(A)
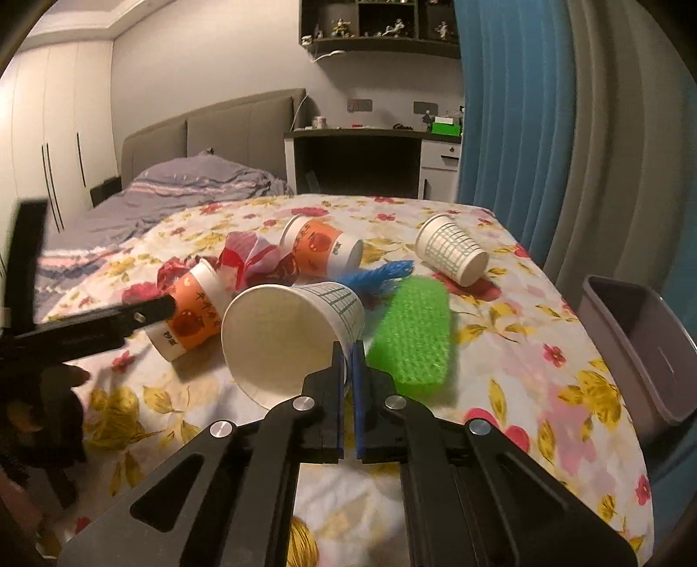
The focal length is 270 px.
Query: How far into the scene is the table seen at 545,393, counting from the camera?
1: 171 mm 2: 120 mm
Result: 1
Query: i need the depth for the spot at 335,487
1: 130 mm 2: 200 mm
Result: 1
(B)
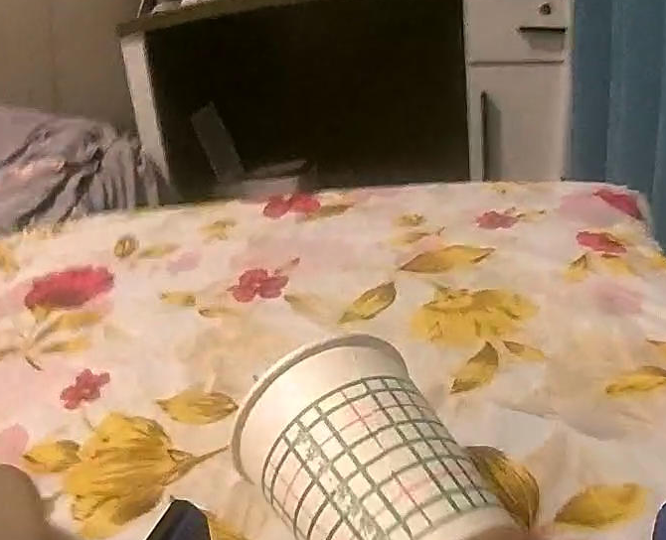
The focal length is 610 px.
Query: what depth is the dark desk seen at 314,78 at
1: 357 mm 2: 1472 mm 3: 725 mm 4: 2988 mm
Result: 2
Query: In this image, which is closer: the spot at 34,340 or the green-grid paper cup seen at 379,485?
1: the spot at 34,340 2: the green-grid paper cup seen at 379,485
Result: 2
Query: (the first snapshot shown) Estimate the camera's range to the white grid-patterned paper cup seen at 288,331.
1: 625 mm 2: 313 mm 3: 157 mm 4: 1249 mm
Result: 3
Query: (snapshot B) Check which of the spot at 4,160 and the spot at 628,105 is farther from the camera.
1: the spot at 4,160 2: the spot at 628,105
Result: 1
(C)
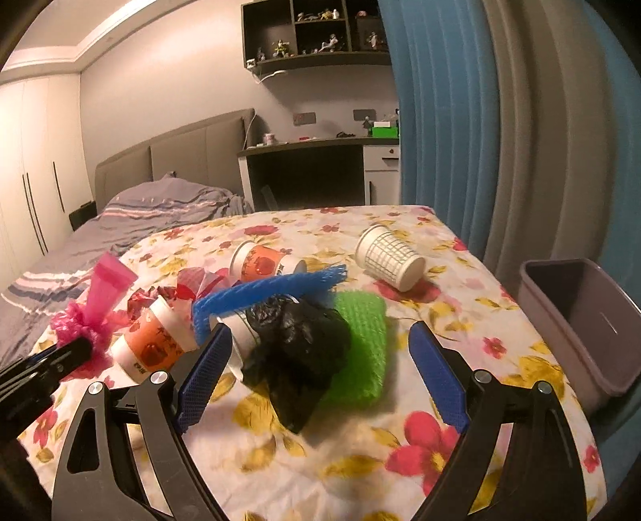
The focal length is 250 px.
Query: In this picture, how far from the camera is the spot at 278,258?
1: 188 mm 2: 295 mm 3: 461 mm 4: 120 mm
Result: 2
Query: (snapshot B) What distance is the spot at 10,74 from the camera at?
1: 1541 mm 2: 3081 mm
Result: 1
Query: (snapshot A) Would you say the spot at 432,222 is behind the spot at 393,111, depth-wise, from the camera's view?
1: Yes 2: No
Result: 2
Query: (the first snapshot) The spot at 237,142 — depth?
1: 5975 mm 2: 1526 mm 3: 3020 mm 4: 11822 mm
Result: 2
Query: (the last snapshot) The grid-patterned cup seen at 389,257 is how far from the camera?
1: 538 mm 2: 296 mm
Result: 2
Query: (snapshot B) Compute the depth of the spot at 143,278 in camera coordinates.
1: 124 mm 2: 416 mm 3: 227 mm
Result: 2
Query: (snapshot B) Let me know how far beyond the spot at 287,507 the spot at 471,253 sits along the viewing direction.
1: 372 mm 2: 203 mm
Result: 2
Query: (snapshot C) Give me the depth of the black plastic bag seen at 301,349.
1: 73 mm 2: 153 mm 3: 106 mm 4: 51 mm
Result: 2
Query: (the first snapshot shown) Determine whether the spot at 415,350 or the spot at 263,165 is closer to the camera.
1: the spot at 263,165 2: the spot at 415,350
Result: 2
